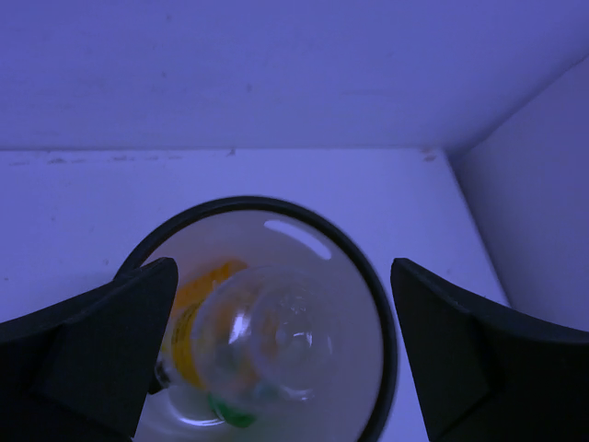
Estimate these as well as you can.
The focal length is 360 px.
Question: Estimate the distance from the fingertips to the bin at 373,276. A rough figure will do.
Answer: 14 centimeters

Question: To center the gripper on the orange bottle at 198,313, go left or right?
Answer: left

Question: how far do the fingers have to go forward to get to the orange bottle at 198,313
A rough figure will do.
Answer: 4 centimeters

